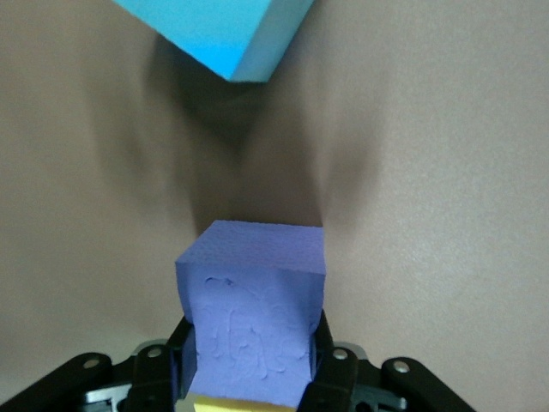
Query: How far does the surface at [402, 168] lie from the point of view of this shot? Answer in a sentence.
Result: As far as I can tell, the surface at [402, 168] is 15.9 cm from the camera.
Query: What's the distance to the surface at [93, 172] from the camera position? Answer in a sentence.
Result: The surface at [93, 172] appears at a camera distance of 19.2 cm.
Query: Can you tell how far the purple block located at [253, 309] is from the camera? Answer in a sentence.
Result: The camera sees the purple block located at [253, 309] at a depth of 12.9 cm.
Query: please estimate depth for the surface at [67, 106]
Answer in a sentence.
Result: The estimated depth of the surface at [67, 106] from the camera is 18.0 cm.
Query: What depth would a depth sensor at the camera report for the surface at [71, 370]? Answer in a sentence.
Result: The range from the camera to the surface at [71, 370] is 10.6 cm.
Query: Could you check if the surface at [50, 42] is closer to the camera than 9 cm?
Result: No.
